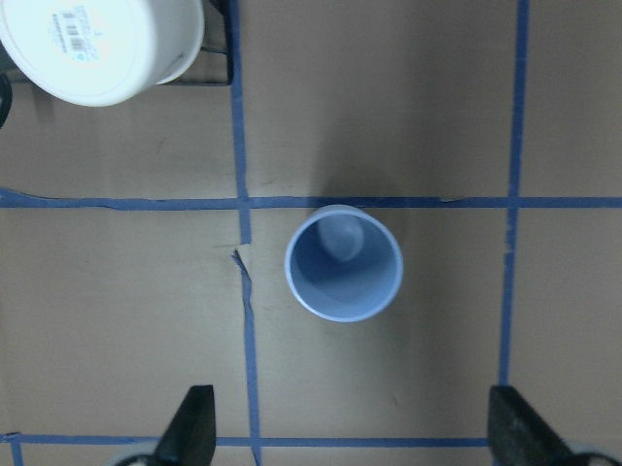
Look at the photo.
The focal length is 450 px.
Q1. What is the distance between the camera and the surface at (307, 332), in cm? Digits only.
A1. 39.4

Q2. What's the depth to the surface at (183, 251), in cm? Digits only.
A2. 38.4

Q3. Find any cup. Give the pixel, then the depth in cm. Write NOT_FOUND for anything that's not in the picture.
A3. (344, 263), 39.0cm

